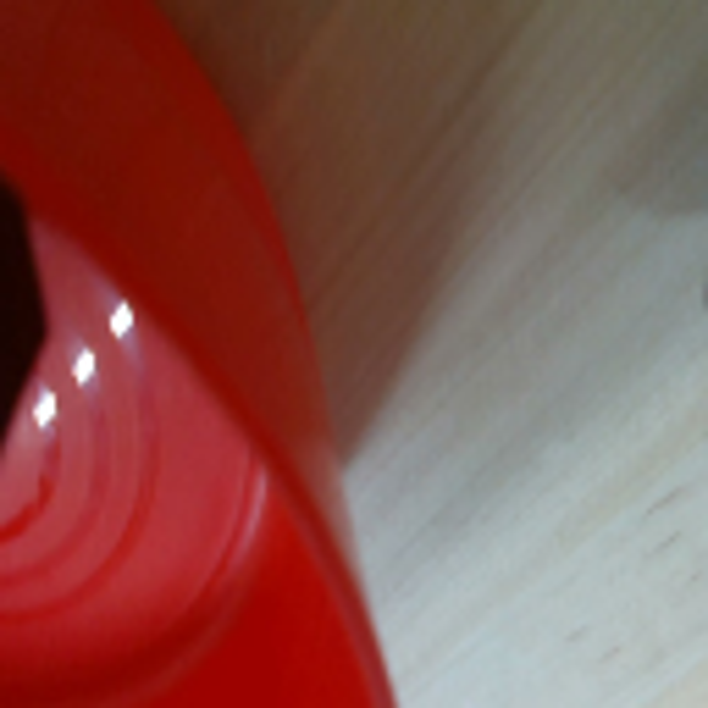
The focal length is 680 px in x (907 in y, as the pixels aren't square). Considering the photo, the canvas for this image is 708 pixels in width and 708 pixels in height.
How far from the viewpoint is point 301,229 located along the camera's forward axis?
86 millimetres

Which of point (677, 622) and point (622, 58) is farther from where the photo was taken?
point (677, 622)

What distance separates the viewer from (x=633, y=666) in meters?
0.121

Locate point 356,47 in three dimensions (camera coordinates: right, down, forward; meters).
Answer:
(0.000, -0.026, 0.077)

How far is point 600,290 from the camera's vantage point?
0.295ft

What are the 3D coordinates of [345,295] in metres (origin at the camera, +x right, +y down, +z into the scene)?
(-0.001, -0.006, 0.090)

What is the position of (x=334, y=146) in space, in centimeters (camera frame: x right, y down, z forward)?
(-0.2, -1.8, 8.1)

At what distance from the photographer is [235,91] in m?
0.079

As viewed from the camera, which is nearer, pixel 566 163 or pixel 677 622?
pixel 566 163

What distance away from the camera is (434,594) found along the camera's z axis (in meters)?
0.114

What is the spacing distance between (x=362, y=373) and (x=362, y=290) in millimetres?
10

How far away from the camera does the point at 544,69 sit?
78 mm

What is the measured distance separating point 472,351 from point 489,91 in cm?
2.7

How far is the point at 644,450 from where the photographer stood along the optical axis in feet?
0.329

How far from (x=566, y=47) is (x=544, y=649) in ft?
0.253

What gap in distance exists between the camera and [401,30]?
3.00 inches

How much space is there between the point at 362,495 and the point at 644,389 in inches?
1.66

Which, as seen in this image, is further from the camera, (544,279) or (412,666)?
(412,666)

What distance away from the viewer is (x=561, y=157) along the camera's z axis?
82 mm

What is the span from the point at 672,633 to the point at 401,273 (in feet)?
0.235
